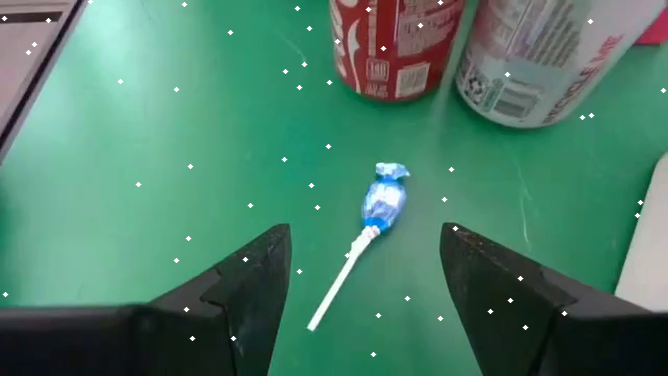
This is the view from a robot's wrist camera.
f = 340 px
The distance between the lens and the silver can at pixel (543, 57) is 5.4 in.
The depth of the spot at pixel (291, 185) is 7.2 in.
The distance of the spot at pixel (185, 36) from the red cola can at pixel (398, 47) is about 6.5 in.
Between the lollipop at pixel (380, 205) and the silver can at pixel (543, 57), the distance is 3.6 in.
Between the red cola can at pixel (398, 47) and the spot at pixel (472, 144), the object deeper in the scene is the spot at pixel (472, 144).
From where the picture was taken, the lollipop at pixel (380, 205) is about 6.2 in away.
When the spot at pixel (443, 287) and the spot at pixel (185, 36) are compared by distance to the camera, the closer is the spot at pixel (443, 287).
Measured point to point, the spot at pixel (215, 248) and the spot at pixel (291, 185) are 2.0 in apart.
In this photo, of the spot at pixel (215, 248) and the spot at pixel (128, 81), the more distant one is the spot at pixel (128, 81).
